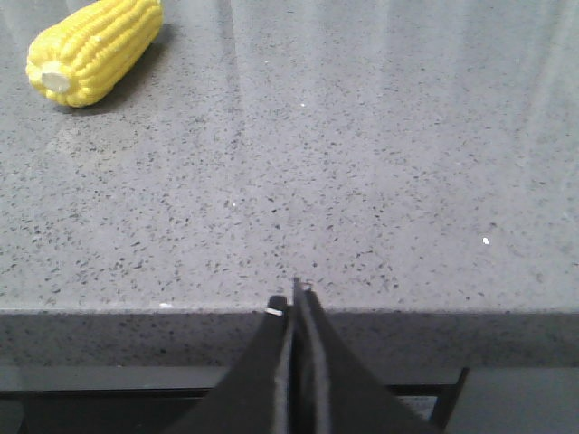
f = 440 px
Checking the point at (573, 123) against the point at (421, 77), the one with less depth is the point at (573, 123).
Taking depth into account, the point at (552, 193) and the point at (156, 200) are 0.188 meters apart.
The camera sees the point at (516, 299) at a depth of 0.164 meters.
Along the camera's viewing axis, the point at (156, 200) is 0.216 meters out.
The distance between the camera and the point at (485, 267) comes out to 0.176 meters.
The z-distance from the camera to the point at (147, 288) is 0.173 meters.
